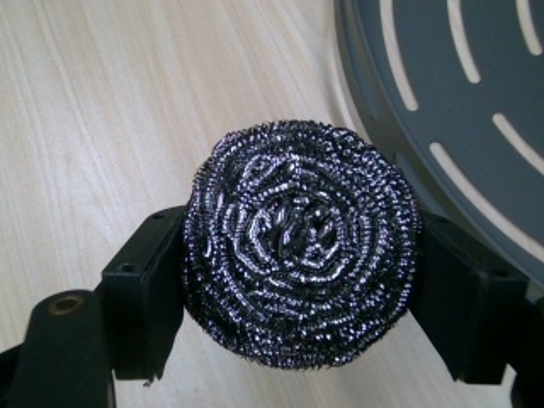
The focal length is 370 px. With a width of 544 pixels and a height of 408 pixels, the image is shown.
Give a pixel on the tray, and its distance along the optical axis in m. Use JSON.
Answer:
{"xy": [493, 109], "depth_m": 0.212}

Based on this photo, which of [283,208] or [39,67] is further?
[39,67]

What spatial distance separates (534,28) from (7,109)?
31.5 cm

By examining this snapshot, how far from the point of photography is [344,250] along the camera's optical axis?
2.80 inches

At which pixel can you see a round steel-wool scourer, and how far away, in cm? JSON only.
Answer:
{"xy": [300, 243], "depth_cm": 7.1}

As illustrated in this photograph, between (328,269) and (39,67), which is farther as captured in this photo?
(39,67)

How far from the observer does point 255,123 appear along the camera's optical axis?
0.699ft

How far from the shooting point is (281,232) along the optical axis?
0.233ft

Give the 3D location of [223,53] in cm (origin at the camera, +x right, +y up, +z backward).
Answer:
(-2.9, 9.0, -22.0)

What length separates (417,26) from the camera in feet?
0.723

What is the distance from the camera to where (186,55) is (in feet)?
0.722

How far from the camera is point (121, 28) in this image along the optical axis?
22.3cm

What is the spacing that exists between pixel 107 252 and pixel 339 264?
16.7cm

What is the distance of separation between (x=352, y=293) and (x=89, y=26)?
236mm

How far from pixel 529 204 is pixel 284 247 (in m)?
0.190

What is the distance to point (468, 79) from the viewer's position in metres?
0.215

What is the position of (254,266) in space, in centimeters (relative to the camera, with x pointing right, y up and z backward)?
(-0.3, -1.2, -7.1)

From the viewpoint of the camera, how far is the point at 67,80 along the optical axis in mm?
217

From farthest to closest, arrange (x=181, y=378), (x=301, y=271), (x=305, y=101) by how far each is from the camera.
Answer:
(x=305, y=101), (x=181, y=378), (x=301, y=271)
